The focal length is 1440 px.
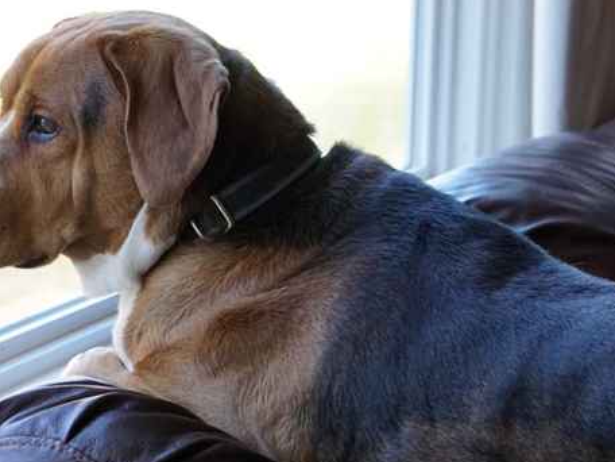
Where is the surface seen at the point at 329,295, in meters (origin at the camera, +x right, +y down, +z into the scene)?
(0.02, 0.07, 1.53)

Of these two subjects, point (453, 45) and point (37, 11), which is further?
point (453, 45)

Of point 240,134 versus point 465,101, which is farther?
point 465,101

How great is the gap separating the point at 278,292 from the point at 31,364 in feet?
2.28

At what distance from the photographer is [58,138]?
1.57 m

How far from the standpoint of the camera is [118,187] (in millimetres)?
1583

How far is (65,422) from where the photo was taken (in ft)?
4.41

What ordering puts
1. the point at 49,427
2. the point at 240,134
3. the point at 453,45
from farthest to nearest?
the point at 453,45, the point at 240,134, the point at 49,427

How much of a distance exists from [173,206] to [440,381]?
1.18 ft

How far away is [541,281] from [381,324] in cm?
18

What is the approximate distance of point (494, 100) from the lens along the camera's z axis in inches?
105

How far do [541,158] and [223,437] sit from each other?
81 cm

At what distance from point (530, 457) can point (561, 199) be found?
597 millimetres

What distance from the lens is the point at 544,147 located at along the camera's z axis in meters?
2.07

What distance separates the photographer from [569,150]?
207cm

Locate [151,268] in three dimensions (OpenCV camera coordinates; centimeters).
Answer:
(-18, 4, 164)

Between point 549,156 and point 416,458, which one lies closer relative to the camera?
point 416,458

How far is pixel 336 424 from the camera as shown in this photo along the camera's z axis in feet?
4.84

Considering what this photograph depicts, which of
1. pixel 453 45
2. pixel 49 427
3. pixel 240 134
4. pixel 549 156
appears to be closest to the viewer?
pixel 49 427

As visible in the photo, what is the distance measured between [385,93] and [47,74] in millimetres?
1188

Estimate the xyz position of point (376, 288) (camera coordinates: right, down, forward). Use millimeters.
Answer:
(73, 61, 1525)

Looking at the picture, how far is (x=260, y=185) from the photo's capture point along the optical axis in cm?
157

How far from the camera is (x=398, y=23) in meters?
2.67
